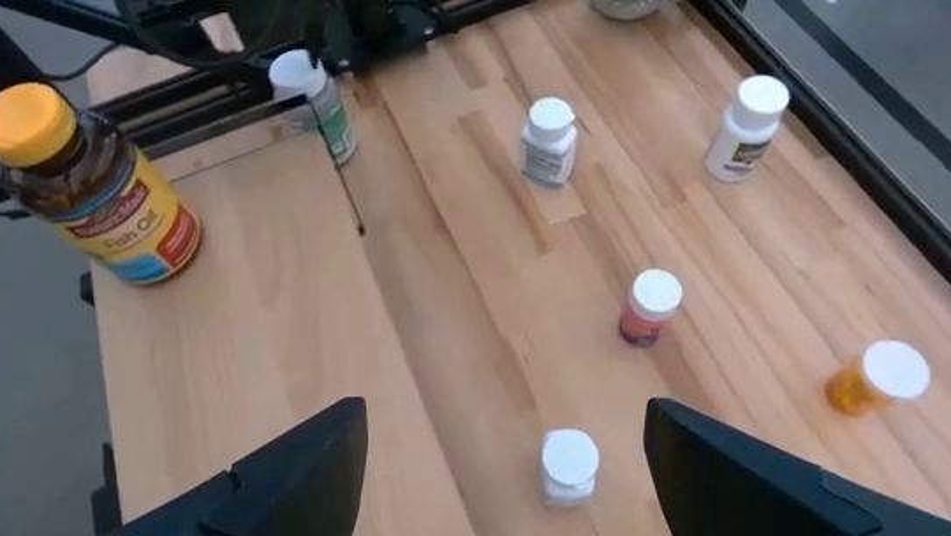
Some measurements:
side-to-side offset of the amber yellow-capped bottle seen at column 81, row 177 from fingertips

227mm to the left.

How much up-down offset separates the amber yellow-capped bottle seen at column 81, row 177 from the TCP's approach line in the tool frame?

20mm up.

Compute the distance from the fingertips to the yellow cap seen at column 27, row 120.

333mm.

Along the line the hand is pointing, how far ahead of the fingertips does the amber yellow-capped bottle seen at column 81, row 177 lie?

235mm.

